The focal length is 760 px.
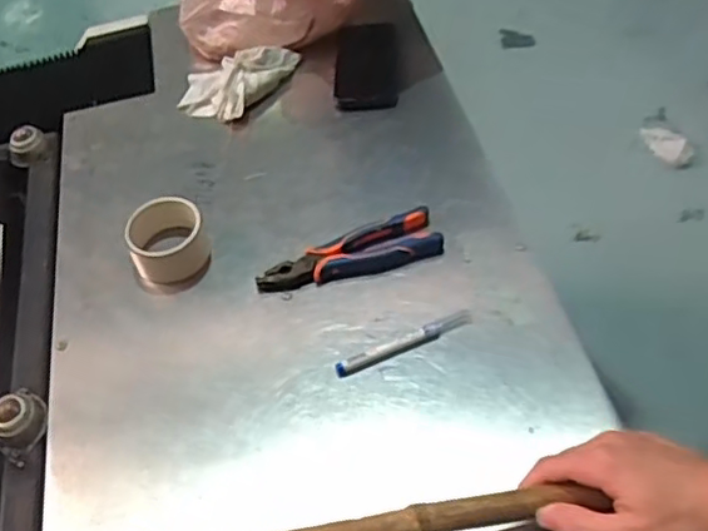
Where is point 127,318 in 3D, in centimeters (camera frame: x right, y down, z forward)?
(-24.2, 5.7, 78.8)

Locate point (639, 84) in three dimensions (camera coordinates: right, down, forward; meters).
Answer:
(0.712, -0.461, 2.071)

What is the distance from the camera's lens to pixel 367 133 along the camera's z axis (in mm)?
931

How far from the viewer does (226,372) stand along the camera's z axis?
2.450 feet

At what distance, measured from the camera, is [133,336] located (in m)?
0.769

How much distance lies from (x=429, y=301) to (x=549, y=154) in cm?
126.8

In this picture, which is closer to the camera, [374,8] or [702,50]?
[374,8]

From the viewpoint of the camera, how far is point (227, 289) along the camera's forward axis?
805mm

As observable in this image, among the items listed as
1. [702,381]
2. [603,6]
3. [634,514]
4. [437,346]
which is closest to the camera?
[634,514]

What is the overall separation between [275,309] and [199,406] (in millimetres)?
125

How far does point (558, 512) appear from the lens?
594mm

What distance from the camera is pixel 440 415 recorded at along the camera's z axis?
28.09 inches

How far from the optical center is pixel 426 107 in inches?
37.42

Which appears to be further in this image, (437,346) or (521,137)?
(521,137)

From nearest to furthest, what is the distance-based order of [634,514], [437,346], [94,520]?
[634,514], [94,520], [437,346]

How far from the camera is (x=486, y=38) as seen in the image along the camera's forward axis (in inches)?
86.79

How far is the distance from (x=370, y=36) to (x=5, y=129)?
1.669 ft

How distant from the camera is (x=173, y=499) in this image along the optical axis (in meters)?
0.673

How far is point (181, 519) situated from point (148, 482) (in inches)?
1.83

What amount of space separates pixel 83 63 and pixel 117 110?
0.139m

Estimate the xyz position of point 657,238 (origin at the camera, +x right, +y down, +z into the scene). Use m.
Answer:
(0.657, -0.060, 1.813)

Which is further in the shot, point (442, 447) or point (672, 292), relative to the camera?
point (672, 292)

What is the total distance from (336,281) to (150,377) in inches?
8.38
